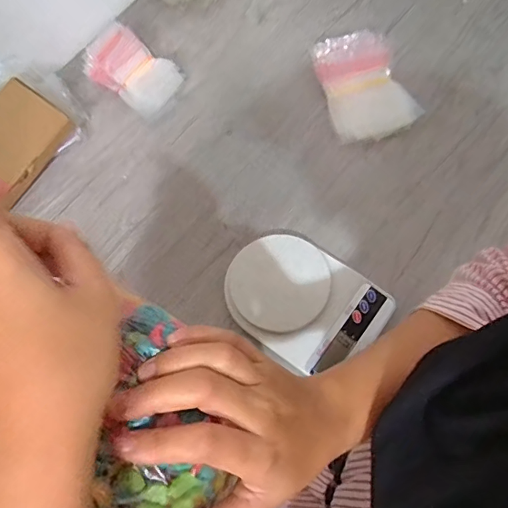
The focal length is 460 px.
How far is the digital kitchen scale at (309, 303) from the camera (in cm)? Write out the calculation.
Opposite edges: (234, 257), (363, 349)
Actual size ≈ 17.9 cm
Apparent size = sqrt((363 - 234)^2 + (349 - 257)^2) = 158 px
Depth = focal length * actual size / apparent size = 460 * 17.9 / 158 = 52.1 cm
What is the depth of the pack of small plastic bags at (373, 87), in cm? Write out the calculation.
Opposite edges: (335, 37), (385, 137)
Actual size ≈ 15.1 cm
Apparent size = sqrt((385 - 335)^2 + (137 - 37)^2) = 112 px
Depth = focal length * actual size / apparent size = 460 * 15.1 / 112 = 62.0 cm
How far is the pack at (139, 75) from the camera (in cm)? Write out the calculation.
Opposite edges: (94, 40), (169, 99)
Actual size ≈ 13.5 cm
Apparent size = sqrt((169 - 94)^2 + (99 - 40)^2) = 95 px
Depth = focal length * actual size / apparent size = 460 * 13.5 / 95 = 65.4 cm
